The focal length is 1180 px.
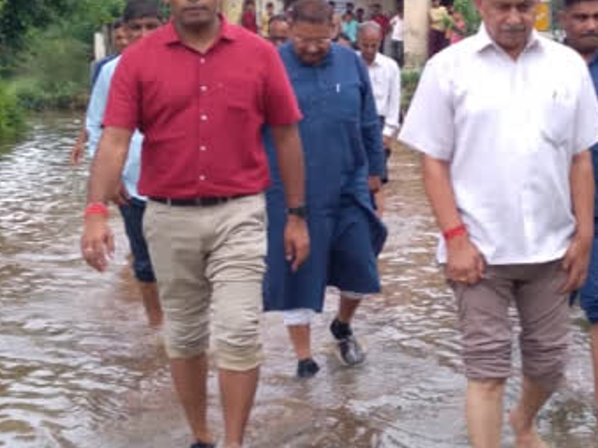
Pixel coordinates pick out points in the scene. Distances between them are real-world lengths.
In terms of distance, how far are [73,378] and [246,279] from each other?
6.69 ft

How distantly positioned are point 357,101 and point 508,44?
79.7 inches

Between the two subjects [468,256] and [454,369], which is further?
[454,369]

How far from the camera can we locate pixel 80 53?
30.6 m

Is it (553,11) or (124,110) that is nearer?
(124,110)

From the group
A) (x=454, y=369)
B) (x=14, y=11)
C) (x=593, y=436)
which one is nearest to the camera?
(x=593, y=436)

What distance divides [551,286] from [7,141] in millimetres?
16702

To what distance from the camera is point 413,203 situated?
39.7 feet

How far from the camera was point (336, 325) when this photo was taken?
656 cm

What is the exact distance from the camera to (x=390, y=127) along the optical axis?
31.4ft

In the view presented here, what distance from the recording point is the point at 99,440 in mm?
5275

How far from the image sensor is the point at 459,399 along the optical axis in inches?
224

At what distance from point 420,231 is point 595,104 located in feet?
20.7

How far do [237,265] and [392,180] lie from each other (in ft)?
31.2

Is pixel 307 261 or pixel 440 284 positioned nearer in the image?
pixel 307 261

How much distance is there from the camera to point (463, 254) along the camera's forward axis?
4087 millimetres

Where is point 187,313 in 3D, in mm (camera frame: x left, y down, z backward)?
(436, 352, -4747)

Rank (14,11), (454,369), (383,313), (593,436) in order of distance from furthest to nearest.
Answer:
(14,11)
(383,313)
(454,369)
(593,436)

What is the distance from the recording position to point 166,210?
4.63m

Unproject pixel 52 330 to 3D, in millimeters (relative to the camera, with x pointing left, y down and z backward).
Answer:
(1475, 640, -7291)

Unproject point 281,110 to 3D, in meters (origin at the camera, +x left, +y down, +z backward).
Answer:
(0.07, -0.45, -4.70)

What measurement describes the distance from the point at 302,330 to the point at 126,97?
6.73 ft

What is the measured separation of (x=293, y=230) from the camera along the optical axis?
481 centimetres
